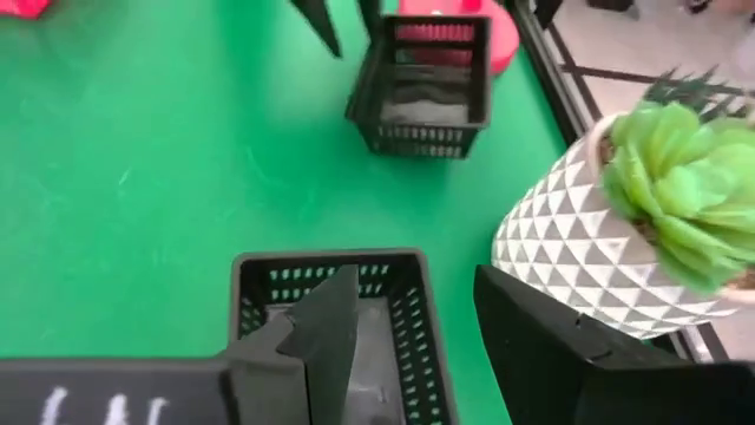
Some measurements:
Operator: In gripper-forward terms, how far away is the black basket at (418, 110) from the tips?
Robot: about 10.3 inches
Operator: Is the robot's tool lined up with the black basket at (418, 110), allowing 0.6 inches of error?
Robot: no
